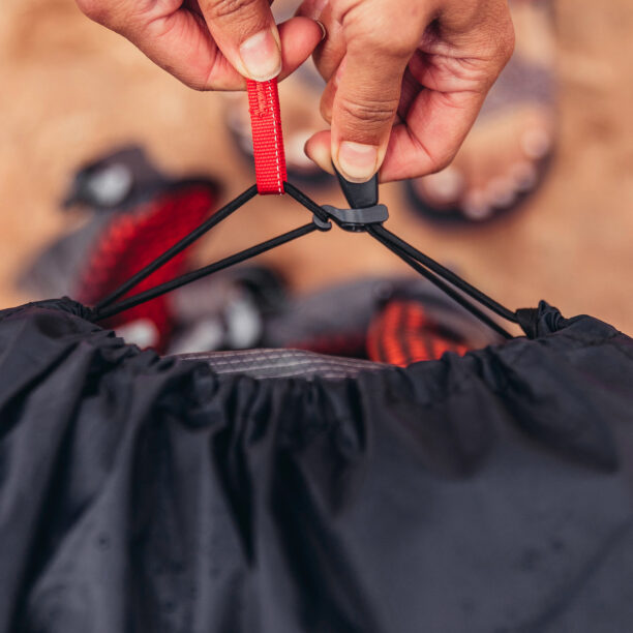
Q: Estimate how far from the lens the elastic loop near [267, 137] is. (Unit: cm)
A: Roughly 30.9 centimetres.
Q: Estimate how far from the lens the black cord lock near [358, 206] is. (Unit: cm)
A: Roughly 31.6 centimetres.
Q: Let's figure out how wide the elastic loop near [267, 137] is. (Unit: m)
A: 0.011 metres wide.
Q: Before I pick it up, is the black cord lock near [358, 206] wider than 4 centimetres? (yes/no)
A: No.
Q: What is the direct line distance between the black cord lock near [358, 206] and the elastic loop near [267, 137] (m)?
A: They're about 0.042 metres apart.
